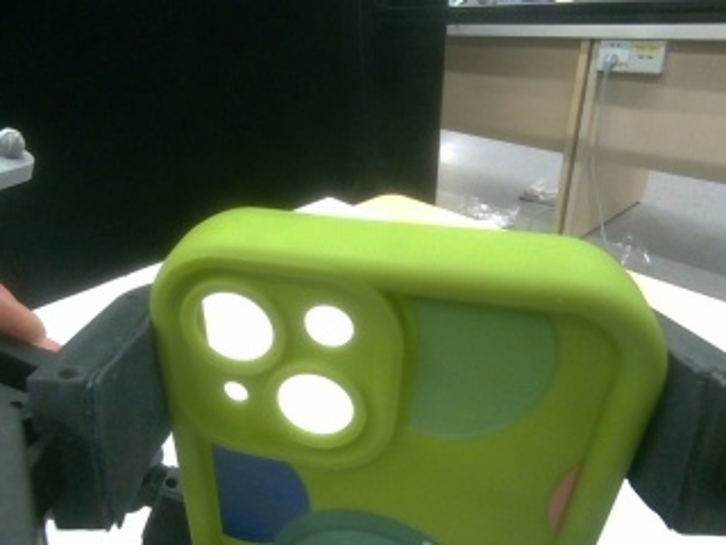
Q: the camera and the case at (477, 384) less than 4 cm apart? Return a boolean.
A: False
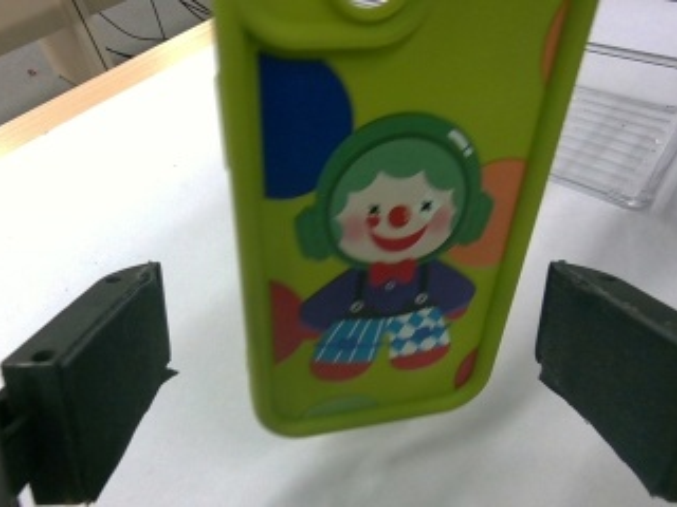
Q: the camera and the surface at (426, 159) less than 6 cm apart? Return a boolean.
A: False
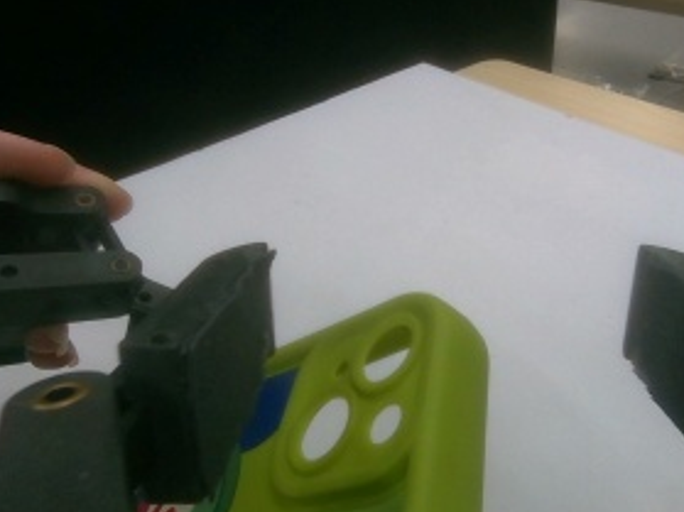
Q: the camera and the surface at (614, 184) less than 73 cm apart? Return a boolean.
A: True
